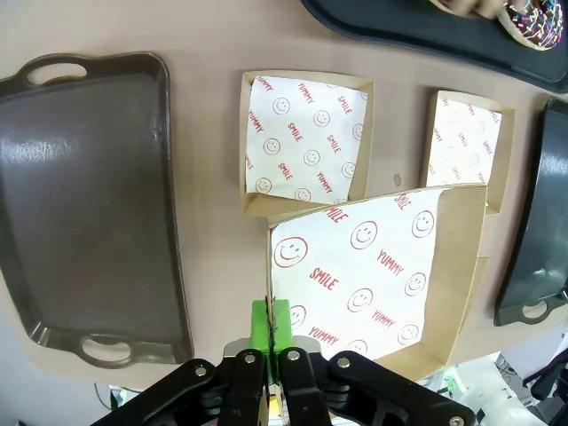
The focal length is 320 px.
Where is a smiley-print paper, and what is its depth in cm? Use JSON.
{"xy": [304, 130], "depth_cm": 33.4}
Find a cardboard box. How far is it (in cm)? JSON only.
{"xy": [257, 204], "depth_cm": 34.7}
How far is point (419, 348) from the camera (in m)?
0.207
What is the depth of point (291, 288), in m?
0.153
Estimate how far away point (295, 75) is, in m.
0.311
